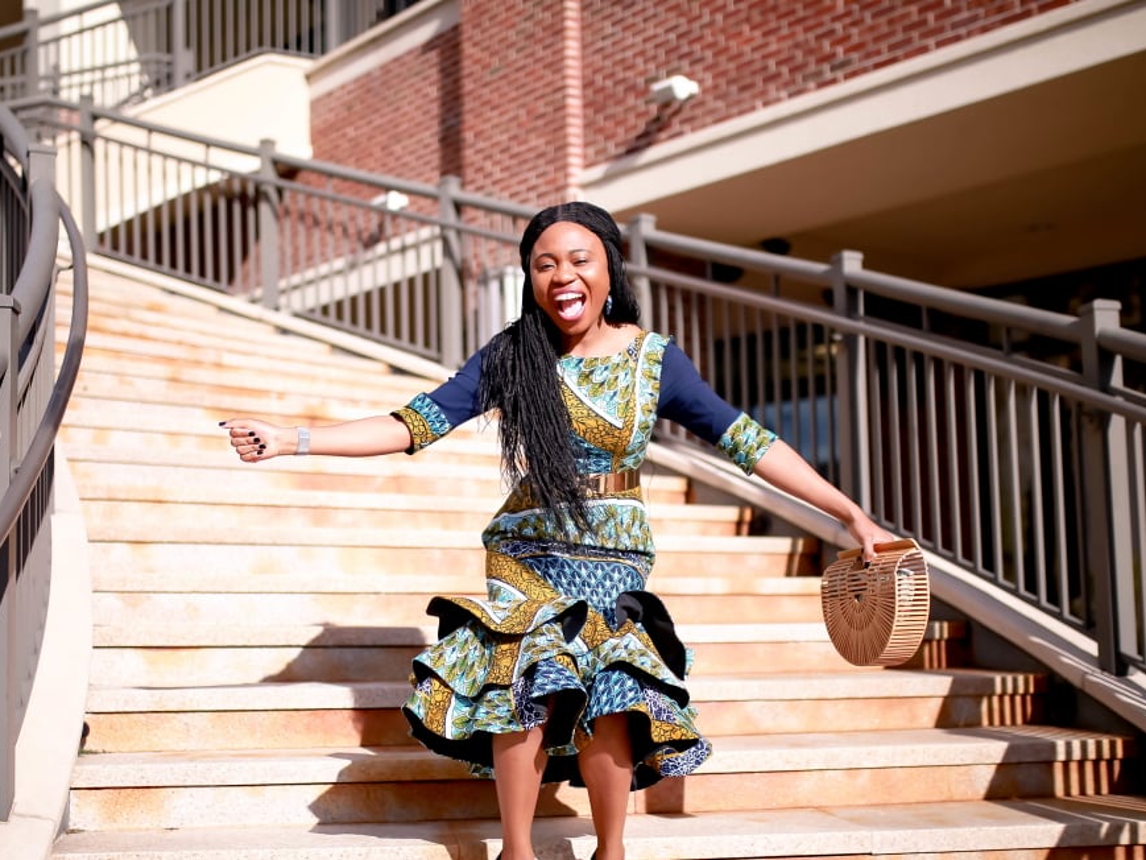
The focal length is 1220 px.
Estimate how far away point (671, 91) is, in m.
8.609
